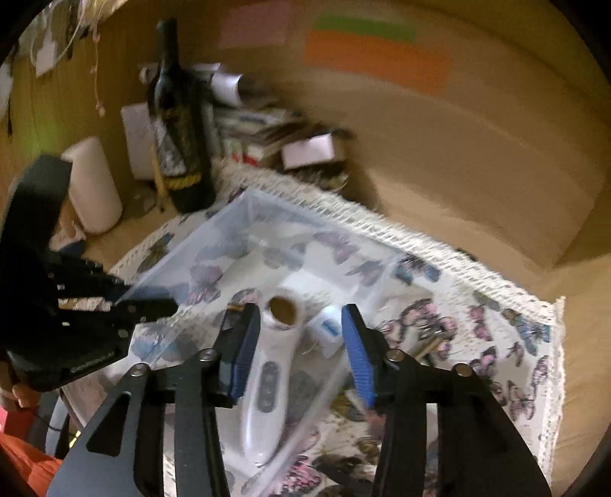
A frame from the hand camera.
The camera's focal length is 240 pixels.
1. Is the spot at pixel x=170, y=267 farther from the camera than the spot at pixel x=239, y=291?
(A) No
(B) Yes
(A)
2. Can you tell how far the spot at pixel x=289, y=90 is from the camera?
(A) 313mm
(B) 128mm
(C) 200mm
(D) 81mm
(A)
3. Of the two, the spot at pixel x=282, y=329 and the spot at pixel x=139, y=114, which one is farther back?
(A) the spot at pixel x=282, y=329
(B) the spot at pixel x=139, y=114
(B)
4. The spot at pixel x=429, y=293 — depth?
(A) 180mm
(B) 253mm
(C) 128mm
(B)
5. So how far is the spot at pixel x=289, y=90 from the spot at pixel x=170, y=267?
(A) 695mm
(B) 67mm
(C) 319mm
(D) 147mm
(C)
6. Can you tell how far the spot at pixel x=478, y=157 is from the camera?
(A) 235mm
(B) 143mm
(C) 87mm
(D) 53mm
(A)
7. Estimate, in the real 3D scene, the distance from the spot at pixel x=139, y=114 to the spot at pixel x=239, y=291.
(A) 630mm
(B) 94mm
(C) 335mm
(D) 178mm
(C)
